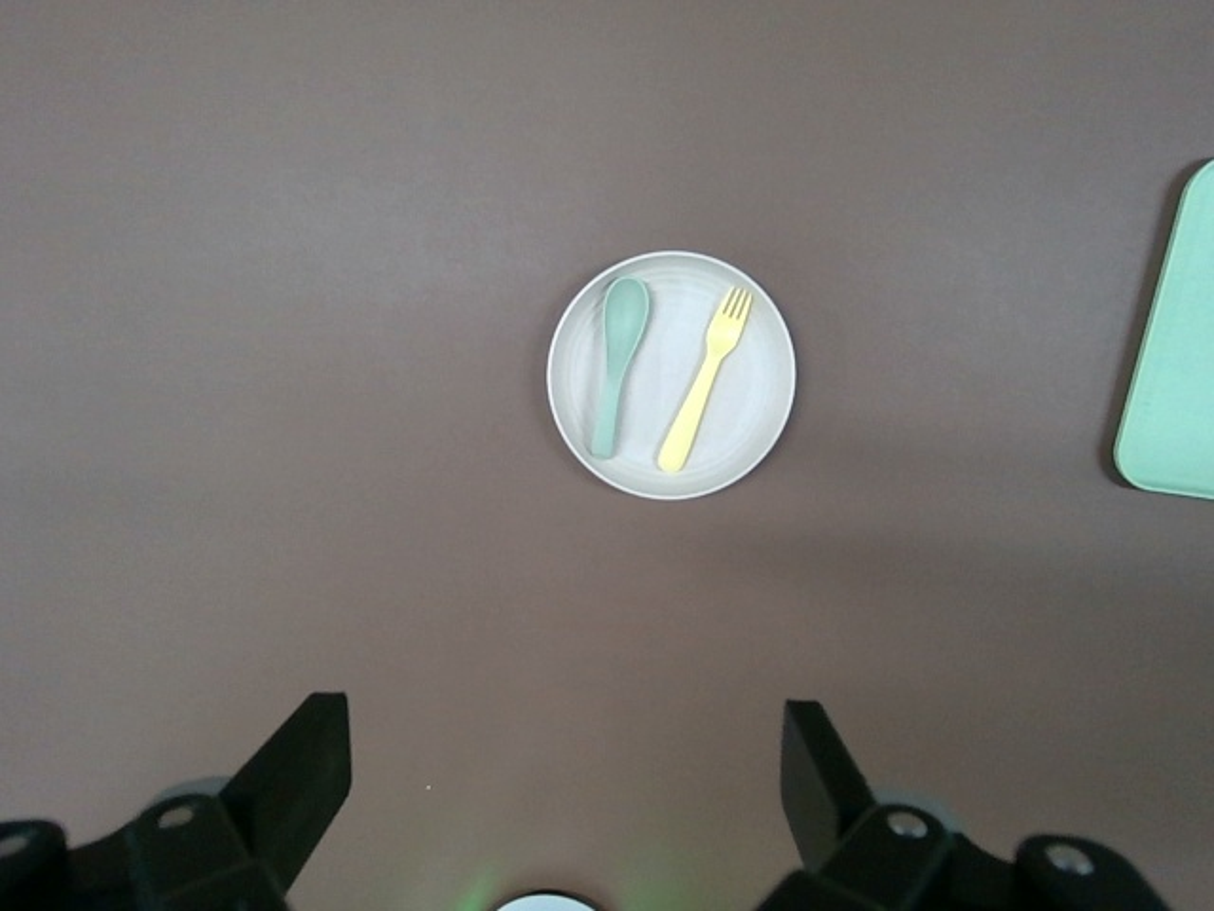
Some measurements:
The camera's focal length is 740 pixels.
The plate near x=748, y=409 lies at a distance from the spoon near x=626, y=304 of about 5.2 inches.
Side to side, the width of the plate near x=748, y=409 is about 8.0 inches.
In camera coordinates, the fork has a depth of 23.6 inches.
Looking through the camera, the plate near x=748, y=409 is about 24.1 inches away.
